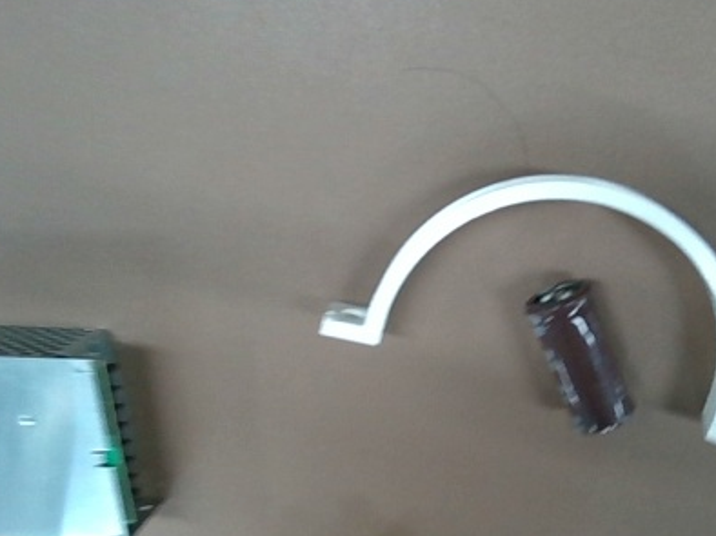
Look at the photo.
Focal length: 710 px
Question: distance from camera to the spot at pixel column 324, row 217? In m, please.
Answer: Seen from the camera, the spot at pixel column 324, row 217 lies at a depth of 0.319 m.

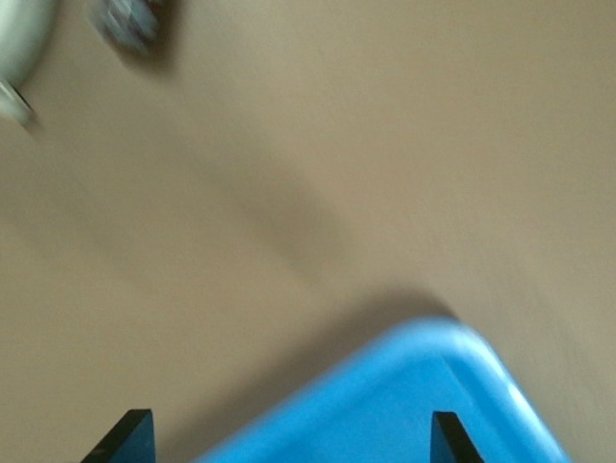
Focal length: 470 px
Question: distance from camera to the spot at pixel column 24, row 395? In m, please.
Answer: Seen from the camera, the spot at pixel column 24, row 395 lies at a depth of 0.271 m.

